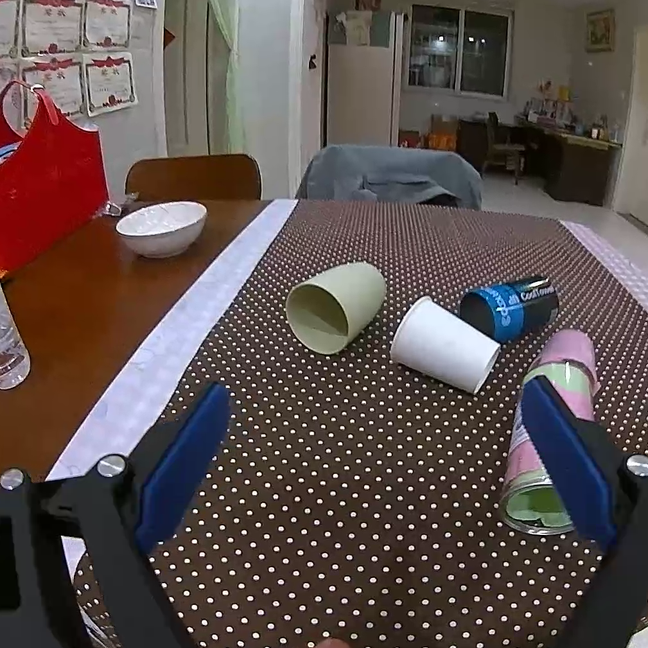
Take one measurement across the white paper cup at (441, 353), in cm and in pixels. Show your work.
Real size ≈ 6.2 cm
Edge pixels: (430, 377), (460, 317)
Apparent size = √((460 − 430)² + (377 − 317)²) = 67 px
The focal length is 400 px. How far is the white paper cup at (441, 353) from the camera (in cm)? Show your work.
Depth = focal length × real size ÷ apparent size = 400 × 6.2 ÷ 67 = 37.0 cm
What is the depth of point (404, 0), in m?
4.06
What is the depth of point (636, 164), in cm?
334.1
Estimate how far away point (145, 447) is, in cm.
7.6
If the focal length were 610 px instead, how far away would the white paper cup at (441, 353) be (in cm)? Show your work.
Depth = focal length × real size ÷ apparent size = 610 × 6.2 ÷ 67 = 56.4 cm
